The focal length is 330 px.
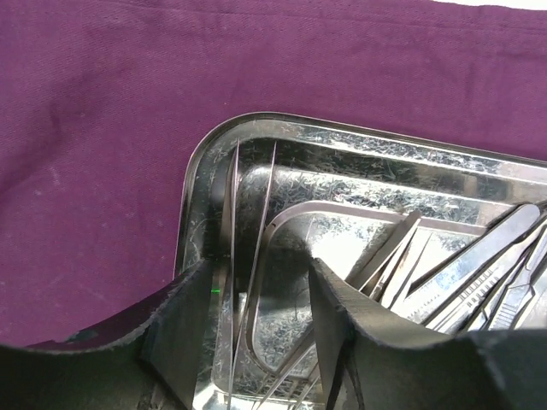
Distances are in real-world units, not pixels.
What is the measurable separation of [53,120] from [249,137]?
8.2cm

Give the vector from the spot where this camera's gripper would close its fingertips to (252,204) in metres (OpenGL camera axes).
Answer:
(-0.004, 0.026, -0.001)

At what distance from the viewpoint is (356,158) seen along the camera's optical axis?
148 millimetres

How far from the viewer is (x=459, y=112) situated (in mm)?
149

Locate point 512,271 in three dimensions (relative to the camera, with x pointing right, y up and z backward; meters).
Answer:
(0.115, -0.031, -0.162)

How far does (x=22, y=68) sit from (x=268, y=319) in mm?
150

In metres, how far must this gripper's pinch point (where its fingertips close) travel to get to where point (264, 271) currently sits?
0.010

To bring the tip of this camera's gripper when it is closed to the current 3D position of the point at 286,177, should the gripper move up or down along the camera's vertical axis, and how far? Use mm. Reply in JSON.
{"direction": "up", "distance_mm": 38}

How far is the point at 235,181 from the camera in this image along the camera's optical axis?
0.147 metres

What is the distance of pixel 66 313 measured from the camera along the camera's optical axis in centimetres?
15.4

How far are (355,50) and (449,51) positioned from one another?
0.042 metres

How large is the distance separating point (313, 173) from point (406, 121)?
4.8cm

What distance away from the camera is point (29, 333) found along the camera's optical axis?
6.09 inches

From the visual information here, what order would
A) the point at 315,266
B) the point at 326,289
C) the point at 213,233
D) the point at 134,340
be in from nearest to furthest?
1. the point at 134,340
2. the point at 326,289
3. the point at 315,266
4. the point at 213,233

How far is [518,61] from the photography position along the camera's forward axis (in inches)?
5.76

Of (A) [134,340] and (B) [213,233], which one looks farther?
(B) [213,233]

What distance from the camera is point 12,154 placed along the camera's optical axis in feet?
0.452

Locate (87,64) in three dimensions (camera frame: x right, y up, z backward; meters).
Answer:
(-0.078, 0.058, -0.134)

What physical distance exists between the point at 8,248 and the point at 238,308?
106 millimetres

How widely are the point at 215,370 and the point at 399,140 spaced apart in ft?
0.457

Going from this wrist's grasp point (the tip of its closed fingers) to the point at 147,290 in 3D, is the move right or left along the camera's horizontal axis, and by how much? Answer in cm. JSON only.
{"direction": "left", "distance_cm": 5.3}

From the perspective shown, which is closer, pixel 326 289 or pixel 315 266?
pixel 326 289

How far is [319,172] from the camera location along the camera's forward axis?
0.149 meters

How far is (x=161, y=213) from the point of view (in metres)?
0.148

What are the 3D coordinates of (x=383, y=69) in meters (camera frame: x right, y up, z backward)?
(0.045, 0.060, -0.143)

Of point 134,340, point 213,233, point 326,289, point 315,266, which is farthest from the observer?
point 213,233

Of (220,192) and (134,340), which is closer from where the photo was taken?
(134,340)
